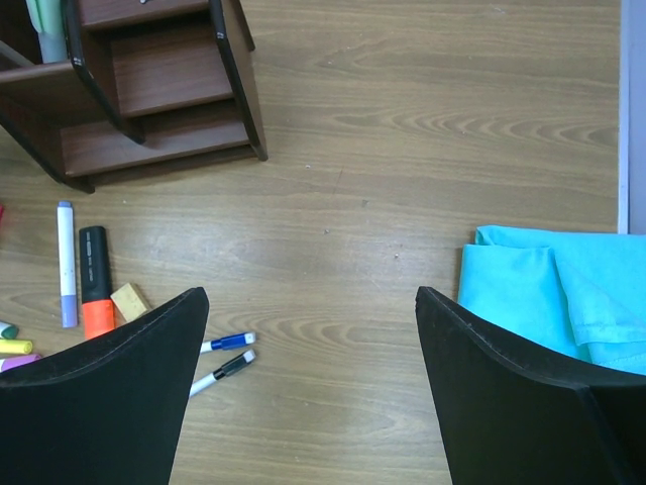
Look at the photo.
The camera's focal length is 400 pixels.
How far do you reckon the surface at (274, 99) is from the folded turquoise cloth at (550, 293)?
A: 17.9 inches
B: 12.6 inches
B

What's the camera's distance to the folded turquoise cloth at (550, 293)?
A: 7.6 inches
B: 13.5 inches
C: 24.0 inches
D: 42.5 inches
B

Quick sanity check: the surface at (408, 232) more than 33 inches out from the camera?
A: No
B: Yes
A

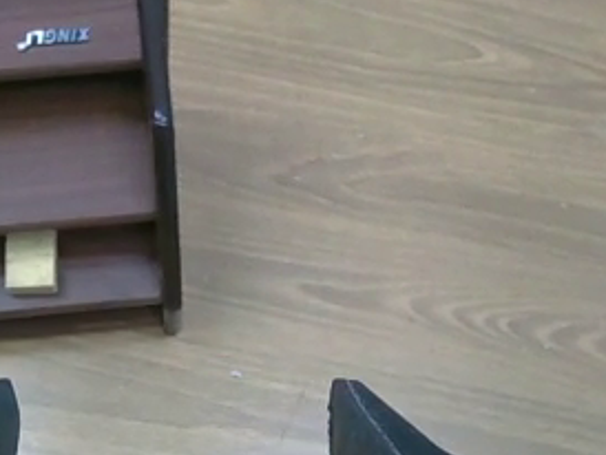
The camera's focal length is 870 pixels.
How far do you reckon the tiny tan cube at (29, 263) is from the surface at (162, 80)?
A: 2.0 inches
B: 4.2 inches
B

What's the camera's distance to the tiny tan cube at (29, 263)?
A: 14.7 inches
B: 28.0 inches
A

Quick sanity check: the surface at (215, 361) more than 11 inches out from the camera?
A: No
B: Yes
B

